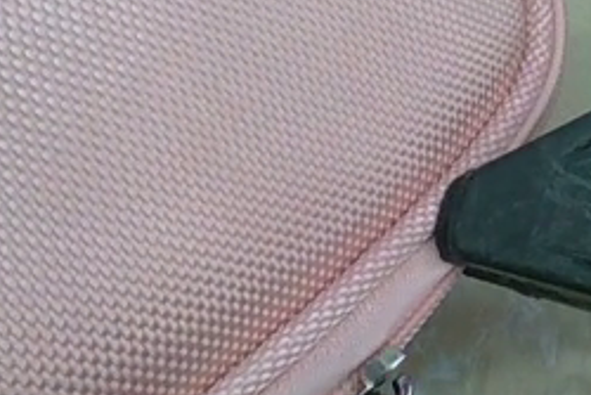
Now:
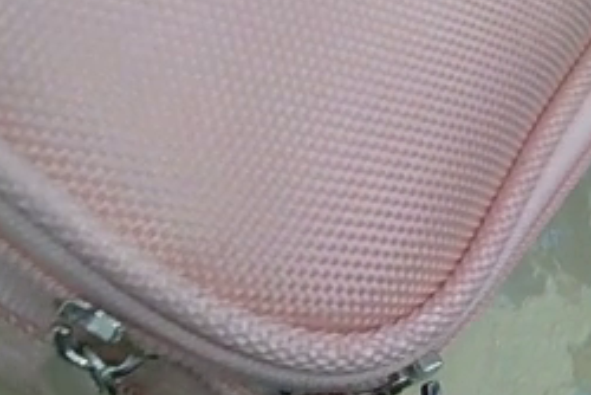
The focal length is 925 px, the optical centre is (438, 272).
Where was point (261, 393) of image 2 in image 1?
moved
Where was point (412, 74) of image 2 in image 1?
out of view
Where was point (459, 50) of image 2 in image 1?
out of view
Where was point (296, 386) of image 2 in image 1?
moved
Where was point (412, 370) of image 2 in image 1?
moved
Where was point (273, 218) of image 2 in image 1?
out of view
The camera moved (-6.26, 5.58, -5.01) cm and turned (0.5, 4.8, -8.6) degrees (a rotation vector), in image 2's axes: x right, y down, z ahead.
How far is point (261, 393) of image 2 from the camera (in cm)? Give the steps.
In image 1: it moved, so can't triangulate
Estimated depth ≈ 11.3 cm
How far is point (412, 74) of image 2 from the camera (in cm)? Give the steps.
In image 1: out of view, so can't triangulate
Estimated depth ≈ 12.2 cm
